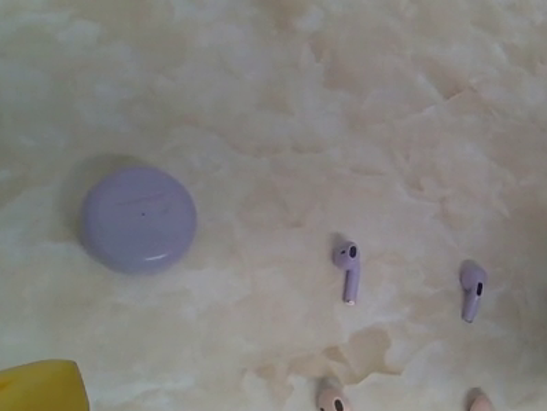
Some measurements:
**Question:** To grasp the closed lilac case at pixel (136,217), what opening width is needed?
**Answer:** About 48mm.

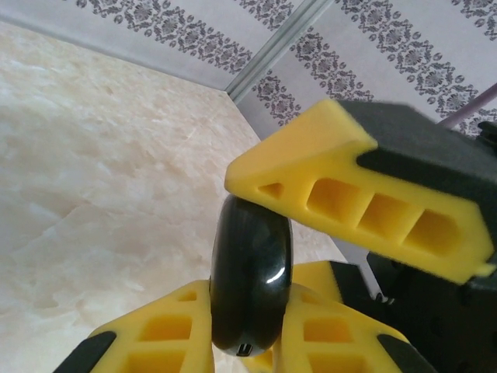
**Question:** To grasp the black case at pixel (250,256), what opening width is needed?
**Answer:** About 20mm.

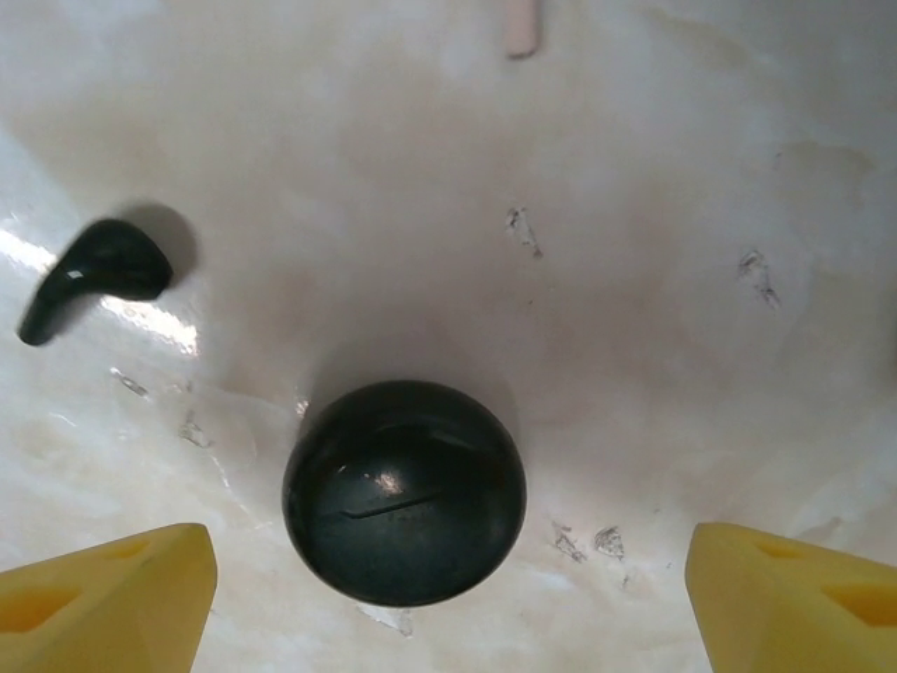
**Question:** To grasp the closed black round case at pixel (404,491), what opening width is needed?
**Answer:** About 48mm.

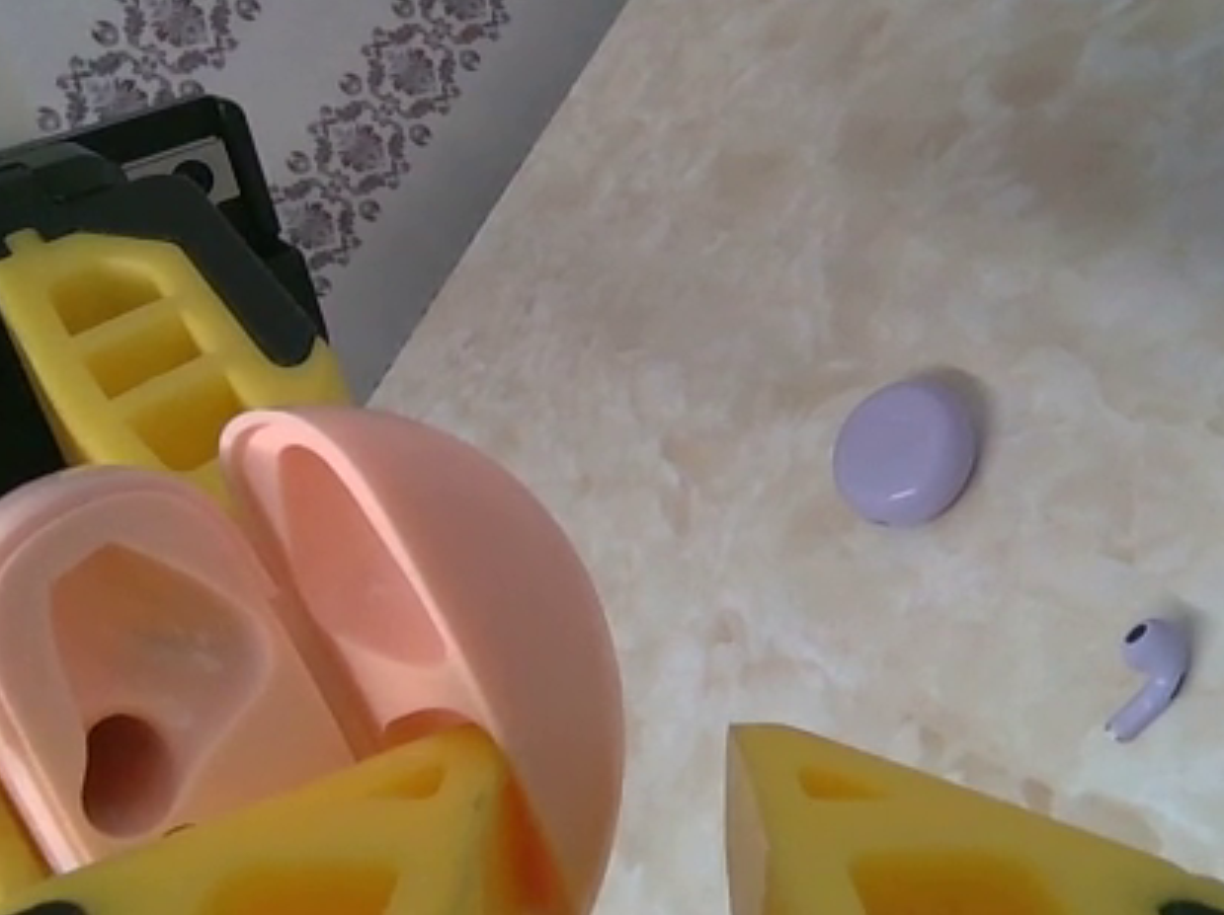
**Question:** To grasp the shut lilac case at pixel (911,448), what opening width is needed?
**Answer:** About 50mm.

